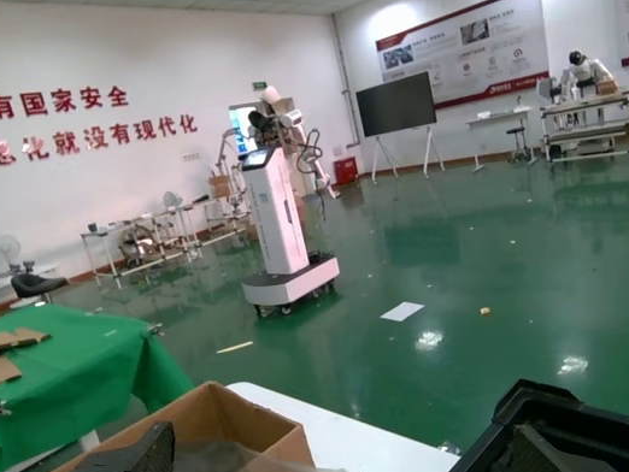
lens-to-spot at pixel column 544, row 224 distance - 13.5 feet.
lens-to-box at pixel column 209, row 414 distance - 2.5 feet.
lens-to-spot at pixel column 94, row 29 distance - 21.1 feet.
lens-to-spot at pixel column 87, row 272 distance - 20.3 feet.
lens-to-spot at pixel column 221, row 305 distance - 13.2 feet.
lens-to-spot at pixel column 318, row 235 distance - 18.6 feet.
